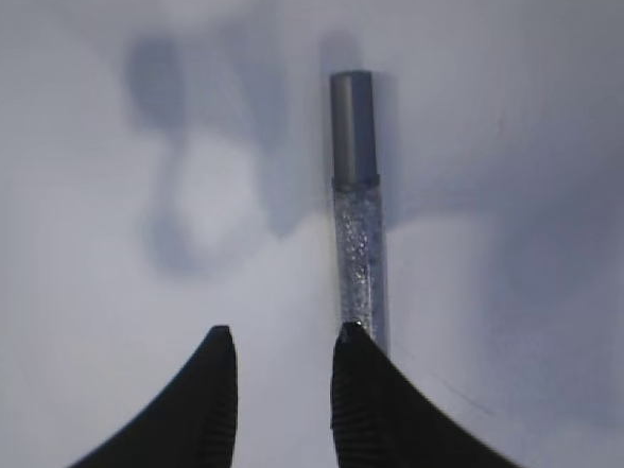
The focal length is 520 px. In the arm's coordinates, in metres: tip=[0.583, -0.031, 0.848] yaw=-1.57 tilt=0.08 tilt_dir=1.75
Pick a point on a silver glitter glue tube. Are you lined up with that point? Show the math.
Silver glitter glue tube: pixel (359, 221)
Going straight down, the gripper lands at: (291, 239)
Offset right in the picture ~ 0.020 m
Offset up in the picture ~ 0.011 m
Picture right, in the arm's axes = (cos(yaw), sin(yaw)) = (cos(-1.57), sin(-1.57)) = (0.001, -1.000)
Picture up, in the arm's axes = (-sin(yaw), cos(yaw)) = (1.000, 0.001)
Move = offset right * picture right + offset up * picture up = 0.020 * (0.001, -1.000) + 0.011 * (1.000, 0.001) = (0.011, -0.020) m
New position = tip + move = (0.583, -0.031) + (0.011, -0.020) = (0.594, -0.051) m
Distance to move = sqrt(0.011**2 + (-0.020)**2) = 0.023 m
Lined up (within 0.02 m)? 0.023 >= 0.02, so no
